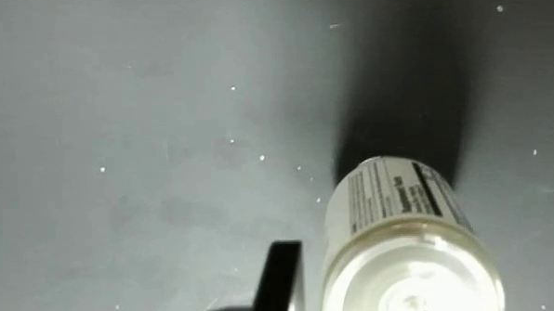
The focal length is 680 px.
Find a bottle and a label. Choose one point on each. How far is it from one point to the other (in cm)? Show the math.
Bottle: at (412, 277), depth ≈ 17.8 cm
Label: at (393, 195), depth ≈ 20.5 cm
Gap in the image plane ≈ 2.1 cm
Depth gap = 20.5 - 17.8 = 2.7 cm
Distance = √(gap in the image plane² + depth gap²) = √(2.1² + 2.7²) = 3.4 cm
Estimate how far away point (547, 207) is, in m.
0.286
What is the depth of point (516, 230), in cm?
28.9
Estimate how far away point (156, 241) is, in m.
0.285
